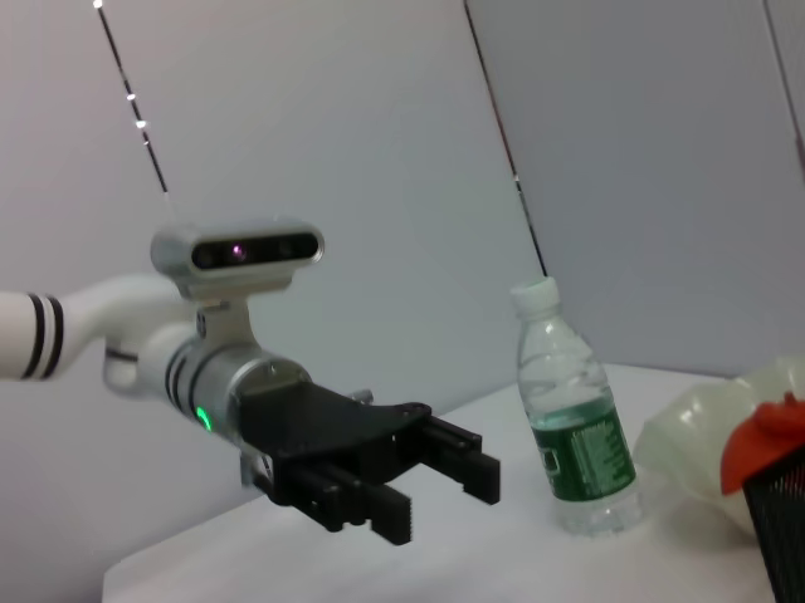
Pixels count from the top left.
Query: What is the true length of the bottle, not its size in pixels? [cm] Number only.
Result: 17.9
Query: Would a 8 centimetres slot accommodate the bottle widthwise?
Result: Yes
